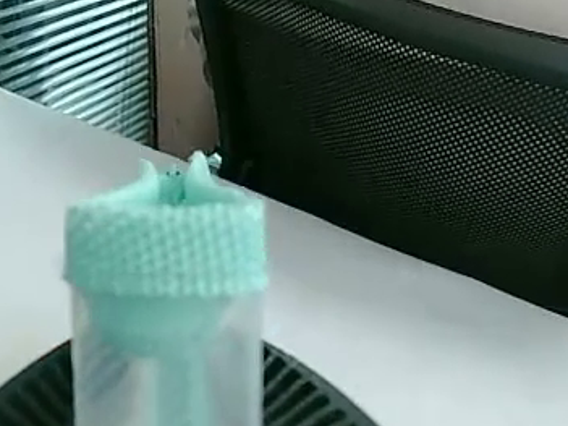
Which has more distance from the camera: the spot at pixel (x=562, y=376) or the spot at pixel (x=390, y=151)? Tell me briefly.
The spot at pixel (x=390, y=151), I'd say.

How far is the spot at pixel (x=390, y=151) to the spot at pixel (x=363, y=305) (centimetres)? Tell me briefly.
14.0 cm

Estimate depth: the spot at pixel (x=26, y=279). Use centimetres. Tell me briefly.
Roughly 43.3 cm.

Depth to the spot at pixel (x=293, y=258), please. Use centimetres. Tell me briefly.
50.6 cm.

At what distance from the camera does the spot at pixel (x=363, y=305) appear (centimetres)? Answer in a sentence.
That's 47.9 cm.

What's the depth to the spot at pixel (x=525, y=269) (centimetres)? Tell me briefly.
Approximately 57.1 cm.

What's the z-distance of the spot at pixel (x=497, y=362) from the camera (centimetres)? Tell me briefly.
Roughly 45.9 cm.

Give the 3D distance separating the spot at pixel (x=525, y=269) and the spot at pixel (x=497, y=362). Use centimetres. Tell me briefly.
Around 13.2 cm, point to point.

